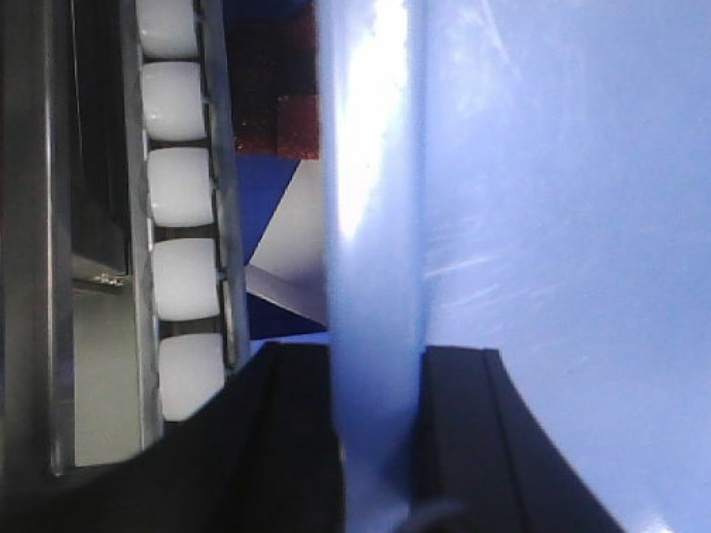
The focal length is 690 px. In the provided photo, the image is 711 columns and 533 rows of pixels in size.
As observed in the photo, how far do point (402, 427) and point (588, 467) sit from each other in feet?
0.45

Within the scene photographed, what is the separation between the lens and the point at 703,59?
0.19 m

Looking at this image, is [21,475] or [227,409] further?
[21,475]

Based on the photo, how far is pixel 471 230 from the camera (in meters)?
0.19

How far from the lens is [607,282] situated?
7.85 inches

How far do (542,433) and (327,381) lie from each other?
29 mm

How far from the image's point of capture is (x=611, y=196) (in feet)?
0.63

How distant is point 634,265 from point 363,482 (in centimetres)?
13.2

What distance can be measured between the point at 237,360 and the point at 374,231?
0.18 meters

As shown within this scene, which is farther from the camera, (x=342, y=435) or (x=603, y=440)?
(x=603, y=440)

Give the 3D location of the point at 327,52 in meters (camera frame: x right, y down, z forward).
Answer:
(-0.003, -0.025, 0.080)

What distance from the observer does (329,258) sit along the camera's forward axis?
0.09 meters

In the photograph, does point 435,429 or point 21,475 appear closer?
point 435,429

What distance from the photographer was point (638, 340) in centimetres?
20.5

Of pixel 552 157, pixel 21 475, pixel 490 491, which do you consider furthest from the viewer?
pixel 21 475

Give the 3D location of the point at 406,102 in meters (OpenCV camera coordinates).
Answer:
(0.006, -0.019, 0.082)

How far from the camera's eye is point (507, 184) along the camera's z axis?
0.18m

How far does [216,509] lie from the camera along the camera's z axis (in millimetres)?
68

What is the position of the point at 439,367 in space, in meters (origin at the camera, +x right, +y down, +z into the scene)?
(0.012, 0.014, 0.099)

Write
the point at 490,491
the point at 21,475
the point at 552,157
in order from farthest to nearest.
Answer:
1. the point at 21,475
2. the point at 552,157
3. the point at 490,491

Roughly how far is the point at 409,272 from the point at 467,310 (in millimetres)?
111

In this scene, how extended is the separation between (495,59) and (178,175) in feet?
0.45

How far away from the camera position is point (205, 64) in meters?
0.27
